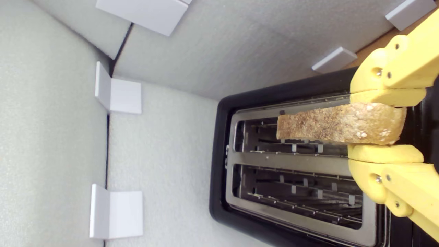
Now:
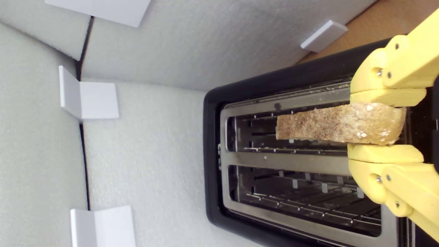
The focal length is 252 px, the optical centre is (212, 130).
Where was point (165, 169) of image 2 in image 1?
[176, 165]
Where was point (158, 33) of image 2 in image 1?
[185, 43]
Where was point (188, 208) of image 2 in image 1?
[193, 203]
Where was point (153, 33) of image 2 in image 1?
[181, 42]
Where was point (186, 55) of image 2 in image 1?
[207, 65]
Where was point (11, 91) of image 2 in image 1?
[58, 75]
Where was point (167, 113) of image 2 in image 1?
[183, 115]
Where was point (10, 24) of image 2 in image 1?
[62, 20]
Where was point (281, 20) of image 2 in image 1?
[294, 42]
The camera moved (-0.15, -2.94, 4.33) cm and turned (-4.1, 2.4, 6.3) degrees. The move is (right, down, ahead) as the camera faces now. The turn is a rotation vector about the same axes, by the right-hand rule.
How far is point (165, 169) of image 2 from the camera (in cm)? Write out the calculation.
Match in image 1: (176, 165)
Lens distortion: small
Without the rotation = (176, 165) rotated by (4.1, -2.4, -6.3) degrees = (169, 151)
Parallax in y = 151 - 169 = -18 px
Pixels from centre = 151 - 130 = 21 px
Depth = (focal length * move down - pixels from centre * move ahead) / parallax = (252 * (-2.94) - 21 * 4.33) / (-18) = (-740.88 - 90.93) / (-18) = -831.81 / (-18) = 46.2 cm
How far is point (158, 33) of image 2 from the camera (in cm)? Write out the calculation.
Match in image 1: (185, 43)
Lens distortion: small
Without the rotation = (185, 43) rotated by (4.1, -2.4, -6.3) degrees = (163, 26)
Parallax in y = 26 - 33 = -7 px, too small to triangulate
Depth: about 37.9 cm
